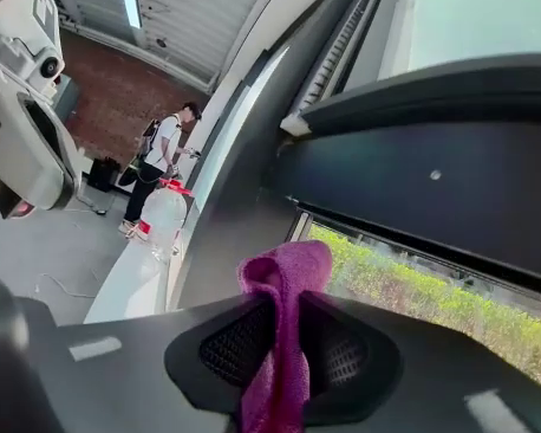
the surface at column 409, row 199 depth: 76mm
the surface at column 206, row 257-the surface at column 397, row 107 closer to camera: the surface at column 397, row 107
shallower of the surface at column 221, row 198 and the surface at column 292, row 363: the surface at column 292, row 363
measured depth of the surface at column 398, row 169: 85mm
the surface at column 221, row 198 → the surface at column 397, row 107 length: 197mm
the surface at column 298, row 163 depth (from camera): 177mm
